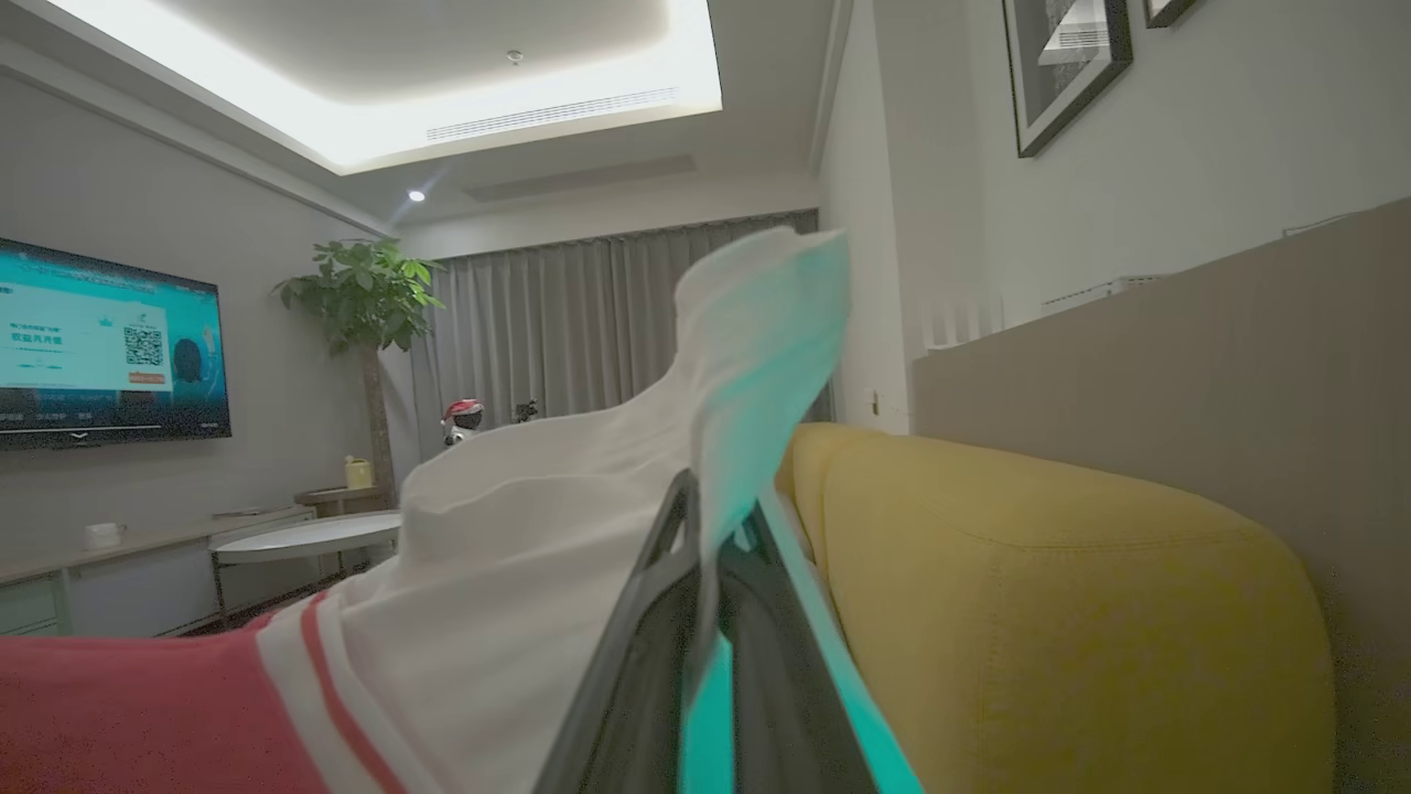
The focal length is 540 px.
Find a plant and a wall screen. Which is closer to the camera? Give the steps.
Plant: pixel (364, 299), depth ≈ 311.7 cm
Wall screen: pixel (105, 353), depth ≈ 199.4 cm
Comparison: 199.4 < 311.7
Closer: wall screen
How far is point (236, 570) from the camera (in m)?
2.174
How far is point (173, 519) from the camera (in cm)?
227.6
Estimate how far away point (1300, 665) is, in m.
0.390
